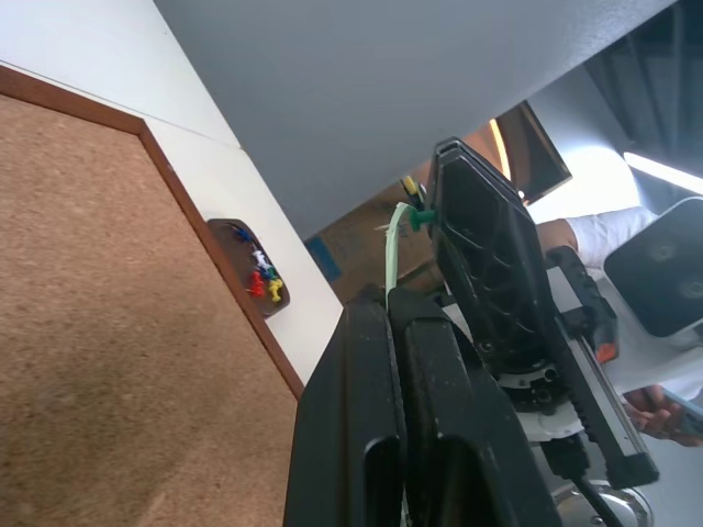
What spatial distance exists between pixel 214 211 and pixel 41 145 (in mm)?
177

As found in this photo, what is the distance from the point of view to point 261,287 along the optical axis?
1.136 feet

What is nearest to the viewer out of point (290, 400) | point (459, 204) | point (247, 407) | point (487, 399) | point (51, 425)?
point (487, 399)

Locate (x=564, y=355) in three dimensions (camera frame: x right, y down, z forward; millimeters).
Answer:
(61, 25, 123)

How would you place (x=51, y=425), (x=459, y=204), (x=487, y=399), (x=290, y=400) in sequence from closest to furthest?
(x=487, y=399), (x=459, y=204), (x=51, y=425), (x=290, y=400)

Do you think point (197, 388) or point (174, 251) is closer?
point (197, 388)

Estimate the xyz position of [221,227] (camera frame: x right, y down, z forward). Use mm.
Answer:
(-103, -31, 343)

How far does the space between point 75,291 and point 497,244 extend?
0.161 m

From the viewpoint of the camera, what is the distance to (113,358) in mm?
171

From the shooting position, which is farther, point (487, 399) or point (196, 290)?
point (196, 290)

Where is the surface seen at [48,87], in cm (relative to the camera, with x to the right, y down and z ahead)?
(-16.1, -9.6, 22.6)

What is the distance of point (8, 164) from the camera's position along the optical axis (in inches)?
6.98

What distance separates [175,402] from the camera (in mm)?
189

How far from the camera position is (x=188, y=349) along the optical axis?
0.716ft

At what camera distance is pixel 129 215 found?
234 millimetres

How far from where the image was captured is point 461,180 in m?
0.109

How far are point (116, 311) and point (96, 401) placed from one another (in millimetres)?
45

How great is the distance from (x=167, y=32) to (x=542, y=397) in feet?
1.937

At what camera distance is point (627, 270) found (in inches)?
6.17

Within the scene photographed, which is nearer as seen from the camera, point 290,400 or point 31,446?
point 31,446

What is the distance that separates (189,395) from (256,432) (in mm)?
49

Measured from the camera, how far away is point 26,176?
183 mm
